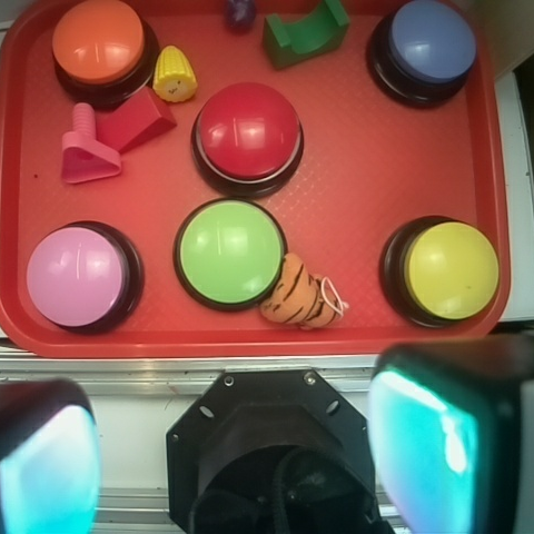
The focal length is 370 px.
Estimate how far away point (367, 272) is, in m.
0.291
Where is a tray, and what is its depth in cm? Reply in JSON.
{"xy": [344, 189], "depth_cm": 29.3}
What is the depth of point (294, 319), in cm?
25.9
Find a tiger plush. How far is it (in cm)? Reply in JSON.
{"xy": [296, 294], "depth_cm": 25.1}
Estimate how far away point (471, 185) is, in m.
0.297
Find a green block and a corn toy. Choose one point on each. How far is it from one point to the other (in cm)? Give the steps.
Green block: at (305, 30), depth: about 28.4 cm
Corn toy: at (174, 73), depth: about 26.3 cm
Gap across the image: about 11.2 cm
Depth gap = 28.4 - 26.3 = 2.1 cm
Straight-line distance = sqrt(gap across the image^2 + depth gap^2) = sqrt(11.2^2 + 2.1^2) = 11.4 cm
